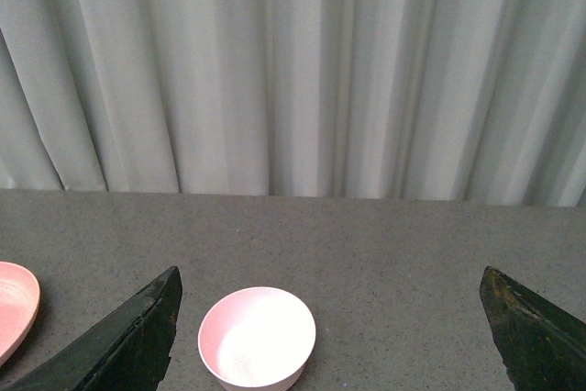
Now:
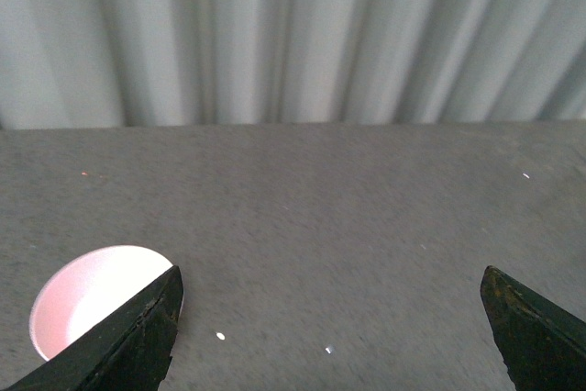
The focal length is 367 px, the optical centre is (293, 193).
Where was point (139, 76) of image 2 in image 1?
[286, 155]
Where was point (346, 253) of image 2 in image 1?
[473, 327]
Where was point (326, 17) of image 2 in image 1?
[453, 105]
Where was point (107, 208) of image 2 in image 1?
[253, 259]
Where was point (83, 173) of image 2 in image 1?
[237, 230]
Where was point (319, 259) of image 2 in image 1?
[444, 328]
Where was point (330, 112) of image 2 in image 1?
[455, 191]
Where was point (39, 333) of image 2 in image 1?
[203, 348]
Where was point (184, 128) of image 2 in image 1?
[318, 198]
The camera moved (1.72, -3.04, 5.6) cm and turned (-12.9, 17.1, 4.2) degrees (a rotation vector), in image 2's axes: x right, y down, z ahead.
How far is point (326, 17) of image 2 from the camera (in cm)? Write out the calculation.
Same point in image 1: (453, 105)
Lens distortion: small
Without the rotation = (453, 105) rotated by (12.9, -17.1, -4.2) degrees = (332, 14)
Shift in x = 332 - 326 = 6 px, too small to triangulate
Estimated depth ≈ 55.7 cm
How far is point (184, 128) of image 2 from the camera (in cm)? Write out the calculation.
Same point in image 1: (318, 198)
Lens distortion: small
Without the rotation = (318, 198) rotated by (12.9, -17.1, -4.2) degrees = (203, 115)
Shift in x = 203 - 184 = 19 px
Pixels from centre = 203 - 293 = -90 px
Depth = (focal length · move right - pixels from centre · move ahead) / shift = (367 · 1.72 - (-90) · 5.6) / 19 = (631.24 - (-504)) / 19 = 1135.24 / 19 = 59.7 cm
